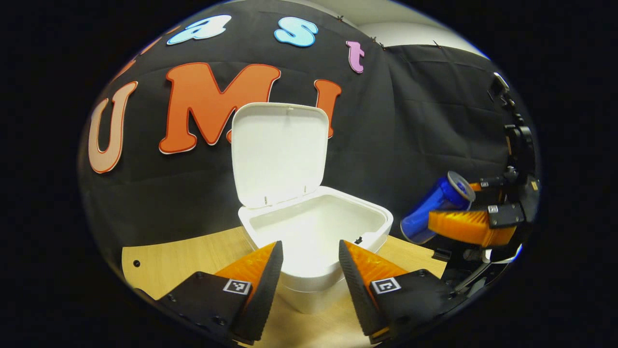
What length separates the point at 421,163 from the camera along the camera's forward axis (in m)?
0.55

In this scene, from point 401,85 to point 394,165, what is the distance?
1.578 ft

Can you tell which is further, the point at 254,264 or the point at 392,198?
the point at 392,198

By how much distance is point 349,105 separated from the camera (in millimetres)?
677

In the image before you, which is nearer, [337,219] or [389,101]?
[337,219]

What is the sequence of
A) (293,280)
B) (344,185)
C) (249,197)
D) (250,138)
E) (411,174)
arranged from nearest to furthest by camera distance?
(293,280) → (250,138) → (249,197) → (411,174) → (344,185)

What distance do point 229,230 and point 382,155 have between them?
0.84 metres

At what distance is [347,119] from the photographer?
0.71 meters

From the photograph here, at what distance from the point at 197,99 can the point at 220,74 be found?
4.20 inches

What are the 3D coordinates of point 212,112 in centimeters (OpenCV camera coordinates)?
(-27.1, -21.8, 34.2)

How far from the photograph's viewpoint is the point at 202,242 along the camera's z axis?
441 millimetres

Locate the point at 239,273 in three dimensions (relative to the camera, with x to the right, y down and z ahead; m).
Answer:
(-0.046, 0.071, 0.078)

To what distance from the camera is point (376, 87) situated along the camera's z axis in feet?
2.16

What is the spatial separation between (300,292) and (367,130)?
2.698 ft

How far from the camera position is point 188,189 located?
38.1 cm

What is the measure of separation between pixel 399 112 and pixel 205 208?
0.96 m

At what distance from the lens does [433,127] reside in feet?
1.63

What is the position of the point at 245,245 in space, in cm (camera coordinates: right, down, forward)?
(-23.2, 28.0, 49.6)

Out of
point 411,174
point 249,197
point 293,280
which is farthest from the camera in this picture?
point 411,174

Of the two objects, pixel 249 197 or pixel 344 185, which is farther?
pixel 344 185

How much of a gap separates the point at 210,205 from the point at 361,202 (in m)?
0.48

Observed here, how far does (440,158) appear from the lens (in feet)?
1.75

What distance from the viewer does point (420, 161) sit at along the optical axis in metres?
0.55
